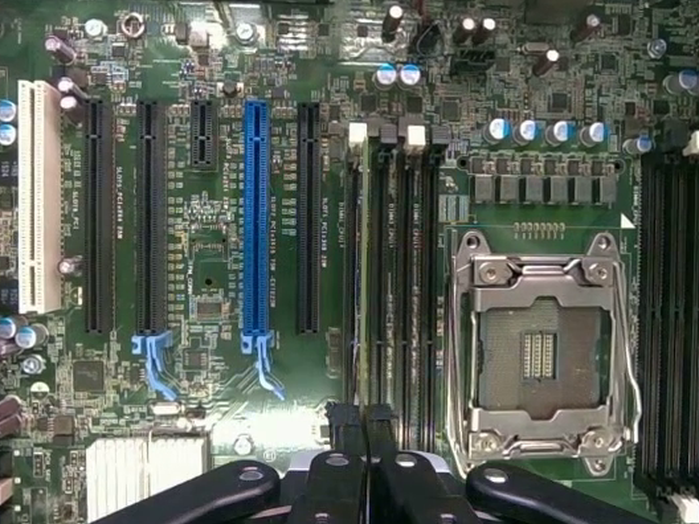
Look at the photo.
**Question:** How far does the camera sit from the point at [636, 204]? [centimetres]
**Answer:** Looking through the camera, the point at [636, 204] is about 22.2 cm away.

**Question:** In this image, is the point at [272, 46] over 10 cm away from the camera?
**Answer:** yep

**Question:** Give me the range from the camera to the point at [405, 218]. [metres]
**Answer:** In this image, the depth of the point at [405, 218] is roughly 0.213 m.

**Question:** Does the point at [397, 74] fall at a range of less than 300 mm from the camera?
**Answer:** yep

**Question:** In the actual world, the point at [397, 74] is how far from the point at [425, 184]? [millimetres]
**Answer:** Taking depth into account, the point at [397, 74] and the point at [425, 184] are 46 mm apart.

